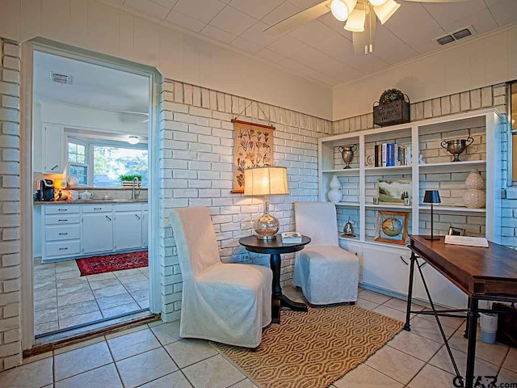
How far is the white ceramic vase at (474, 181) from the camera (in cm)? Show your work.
Endpoints: (465, 182), (484, 182)
True span ≈ 18.0 cm
Apparent span = 484 - 465 = 19 px
Focal length ≈ 280 px
Depth = focal length × true span / apparent span = 280 × 18.0 / 19 = 265.3 cm
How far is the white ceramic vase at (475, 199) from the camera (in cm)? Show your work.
Endpoints: (462, 198), (485, 198)
True span ≈ 20.4 cm
Apparent span = 485 - 462 = 23 px
Depth = focal length × true span / apparent span = 280 × 20.4 / 23 = 248.3 cm
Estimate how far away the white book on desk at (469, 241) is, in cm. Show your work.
Endpoints: (444, 239), (488, 243)
True span ≈ 32.2 cm
Apparent span = √((488 - 444)² + (243 - 239)²) = 44 px
Depth = focal length × true span / apparent span = 280 × 32.2 / 44 = 204.9 cm
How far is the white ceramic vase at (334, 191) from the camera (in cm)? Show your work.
Endpoints: (336, 175), (331, 202)
True span ≈ 36.7 cm
Apparent span = √((336 - 331)² + (202 - 175)²) = 27 px
Depth = focal length × true span / apparent span = 280 × 36.7 / 27 = 380.6 cm
